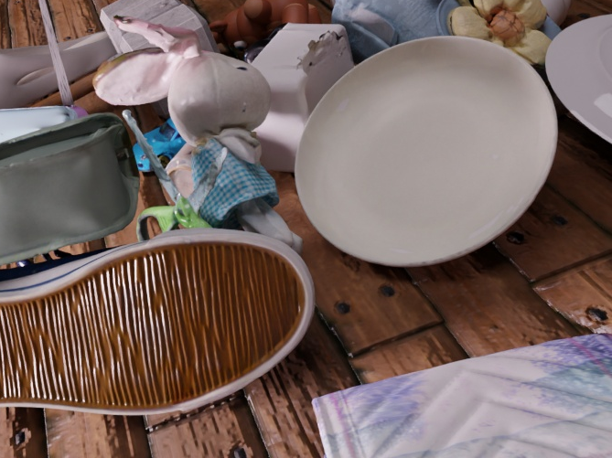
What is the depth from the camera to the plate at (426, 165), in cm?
59.0
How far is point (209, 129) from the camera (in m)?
0.55
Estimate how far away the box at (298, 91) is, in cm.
68.5
